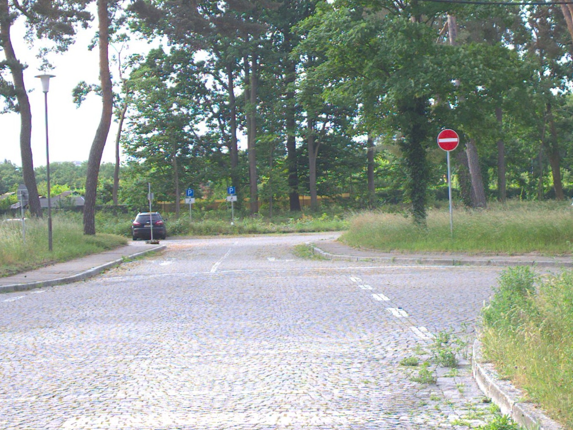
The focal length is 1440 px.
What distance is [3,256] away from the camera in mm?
36308

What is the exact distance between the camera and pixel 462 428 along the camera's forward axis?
9.92 m

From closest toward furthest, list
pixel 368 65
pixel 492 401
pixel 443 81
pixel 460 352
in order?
pixel 492 401
pixel 460 352
pixel 443 81
pixel 368 65

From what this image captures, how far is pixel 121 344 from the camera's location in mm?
15954

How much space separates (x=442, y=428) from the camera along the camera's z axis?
32.6ft

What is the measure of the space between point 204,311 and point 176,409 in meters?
9.60

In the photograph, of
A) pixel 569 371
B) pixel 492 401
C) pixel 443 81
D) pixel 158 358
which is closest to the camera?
pixel 569 371

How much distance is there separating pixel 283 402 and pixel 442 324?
677 cm

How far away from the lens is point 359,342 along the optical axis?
15.4 metres

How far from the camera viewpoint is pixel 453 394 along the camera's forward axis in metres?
11.6

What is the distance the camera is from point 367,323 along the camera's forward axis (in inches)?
704

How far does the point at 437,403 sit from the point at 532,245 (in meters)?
25.3

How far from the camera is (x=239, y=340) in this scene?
1598 cm

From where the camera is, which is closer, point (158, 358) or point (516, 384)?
point (516, 384)

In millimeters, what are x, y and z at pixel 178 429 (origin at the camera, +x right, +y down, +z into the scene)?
(-738, 1459, 9840)

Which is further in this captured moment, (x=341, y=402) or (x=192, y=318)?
(x=192, y=318)

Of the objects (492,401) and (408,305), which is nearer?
(492,401)

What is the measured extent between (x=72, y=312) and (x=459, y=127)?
24.2 m

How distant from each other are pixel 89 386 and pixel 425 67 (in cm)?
3017

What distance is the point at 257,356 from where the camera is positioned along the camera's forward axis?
14.3 meters

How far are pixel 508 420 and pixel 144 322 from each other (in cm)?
947

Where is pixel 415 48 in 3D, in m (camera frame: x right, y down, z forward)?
(3.66, -4.66, 40.73)

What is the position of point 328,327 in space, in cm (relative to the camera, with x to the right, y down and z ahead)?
(51, 135, 1740)
